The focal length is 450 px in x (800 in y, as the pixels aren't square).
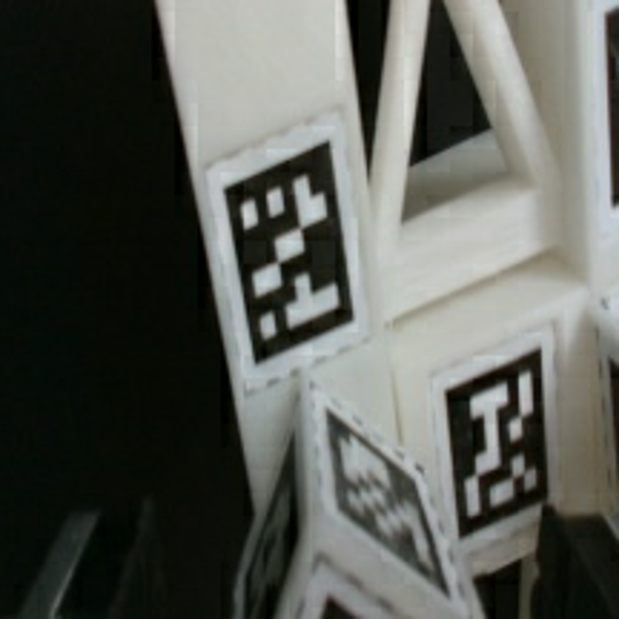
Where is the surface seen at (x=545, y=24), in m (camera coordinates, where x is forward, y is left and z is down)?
(0.087, -0.046, -0.031)

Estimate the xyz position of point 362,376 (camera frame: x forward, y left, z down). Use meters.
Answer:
(0.086, -0.010, 0.007)

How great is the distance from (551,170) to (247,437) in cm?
6.7

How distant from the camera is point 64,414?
0.618 feet

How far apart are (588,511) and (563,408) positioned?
0.015 m

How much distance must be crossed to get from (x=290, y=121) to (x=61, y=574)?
2.13 inches

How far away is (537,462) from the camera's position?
0.092 meters

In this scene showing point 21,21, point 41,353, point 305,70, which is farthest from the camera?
point 41,353

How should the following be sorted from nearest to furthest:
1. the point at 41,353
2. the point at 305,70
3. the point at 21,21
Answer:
the point at 305,70
the point at 21,21
the point at 41,353

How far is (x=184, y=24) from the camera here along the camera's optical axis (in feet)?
0.243

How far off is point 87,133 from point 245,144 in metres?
0.118

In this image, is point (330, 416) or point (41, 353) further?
point (41, 353)

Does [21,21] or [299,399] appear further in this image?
[21,21]

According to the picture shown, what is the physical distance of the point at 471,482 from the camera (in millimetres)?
92

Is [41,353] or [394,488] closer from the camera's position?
[394,488]

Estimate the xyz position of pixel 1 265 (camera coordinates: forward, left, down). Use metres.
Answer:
(0.176, 0.118, -0.010)

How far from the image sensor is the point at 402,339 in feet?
0.294

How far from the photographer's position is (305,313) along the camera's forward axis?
8.4cm

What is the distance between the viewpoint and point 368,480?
0.240ft

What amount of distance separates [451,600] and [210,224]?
52 millimetres

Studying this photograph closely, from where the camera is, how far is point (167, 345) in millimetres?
185

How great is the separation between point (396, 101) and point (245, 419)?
0.146ft

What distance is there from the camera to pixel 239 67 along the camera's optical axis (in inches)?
2.98
